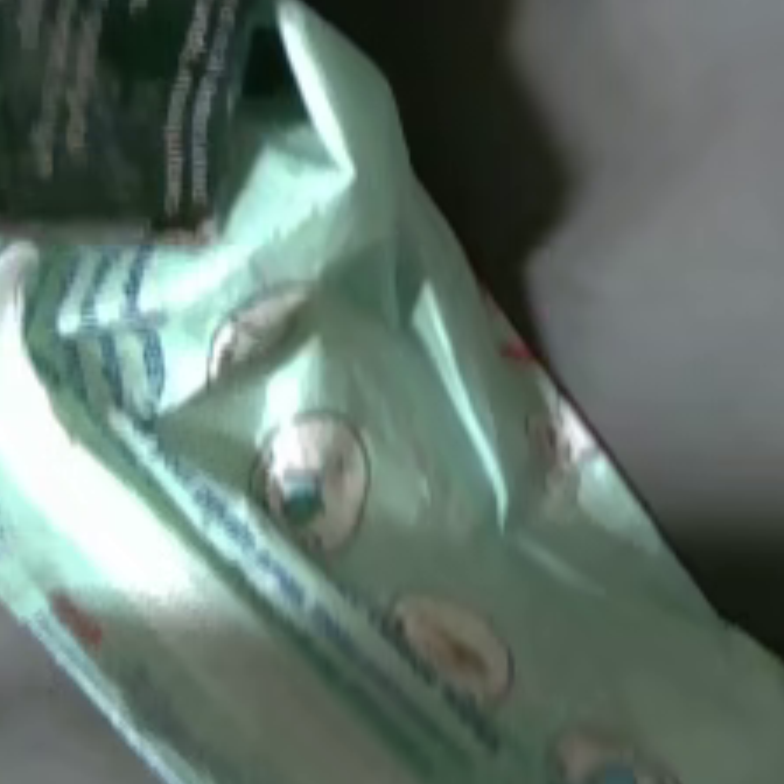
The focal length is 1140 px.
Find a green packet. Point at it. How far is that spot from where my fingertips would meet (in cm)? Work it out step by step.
Where the fingertips would meet: at (490, 718), depth ≈ 9.5 cm
Green packet: at (232, 439), depth ≈ 9.7 cm
Ahead = object depth - fingertip depth = 9.7 - 9.5 = 0.2 cm
Right of the fingertips ≈ -2.2 cm
Down from the fingertips ≈ -2.3 cm
Straight-line distance = √(ahead² + right² + down²) = √(0.2² + (-2.2)² + (-2.3)²) = 3.2 cm
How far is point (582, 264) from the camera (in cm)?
12.2
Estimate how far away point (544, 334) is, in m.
0.124
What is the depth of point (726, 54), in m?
0.116
